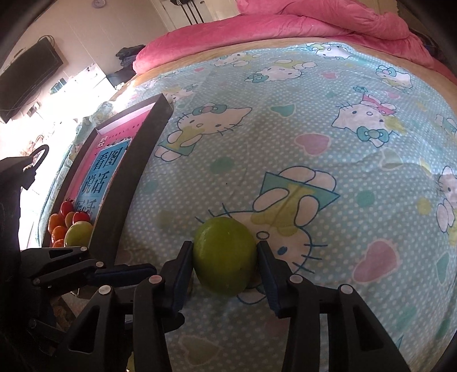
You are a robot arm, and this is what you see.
### Someone behind the camera has a finger on the green fruit at 224,244. Should I tell them to slide it left or right to reach the red tomato at 80,216?
Left.

### If you set aside whichever of the red tomato at 80,216 and the green fruit at 224,244 is farther from the camera, is the red tomato at 80,216 what remains?
No.

### If the red tomato at 80,216 stays put and the green fruit at 224,244 is nudged so they separate, which way is the green fruit at 224,244 nudged, right or left, as the camera sees it?
Right.

